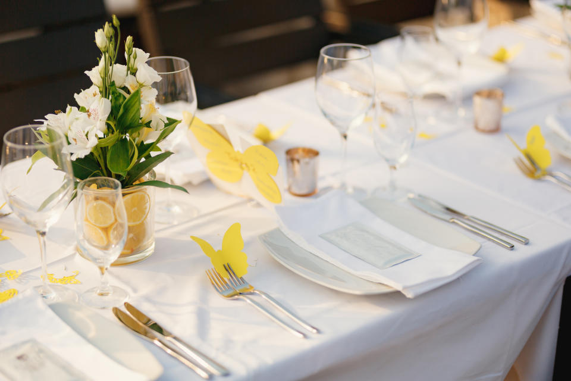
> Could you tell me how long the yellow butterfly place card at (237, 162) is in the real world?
In real life, the yellow butterfly place card at (237, 162) is about 0.16 meters long.
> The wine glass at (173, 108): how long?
Physically, the wine glass at (173, 108) is about 0.22 meters in length.
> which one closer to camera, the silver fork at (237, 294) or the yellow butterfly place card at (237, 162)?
Out of the silver fork at (237, 294) and the yellow butterfly place card at (237, 162), closest to the camera is the silver fork.
